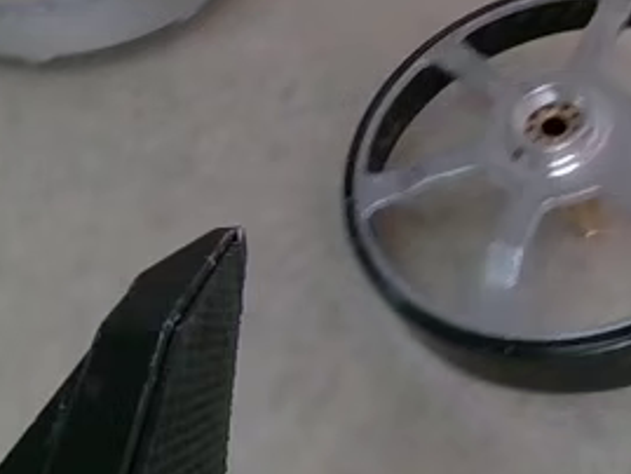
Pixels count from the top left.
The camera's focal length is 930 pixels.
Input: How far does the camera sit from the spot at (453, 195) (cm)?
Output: 17.8 centimeters
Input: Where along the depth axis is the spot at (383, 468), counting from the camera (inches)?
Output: 6.0 inches
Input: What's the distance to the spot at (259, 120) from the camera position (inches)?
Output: 7.7 inches
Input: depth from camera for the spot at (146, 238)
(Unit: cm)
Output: 18.2 centimeters
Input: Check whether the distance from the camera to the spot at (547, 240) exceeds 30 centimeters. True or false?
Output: False
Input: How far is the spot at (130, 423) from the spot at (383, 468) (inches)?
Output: 3.2 inches
